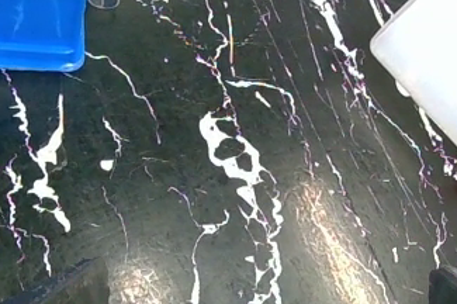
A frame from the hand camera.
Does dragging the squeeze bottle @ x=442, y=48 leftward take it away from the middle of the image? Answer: no
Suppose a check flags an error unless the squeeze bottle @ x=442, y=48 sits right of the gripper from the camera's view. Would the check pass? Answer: yes
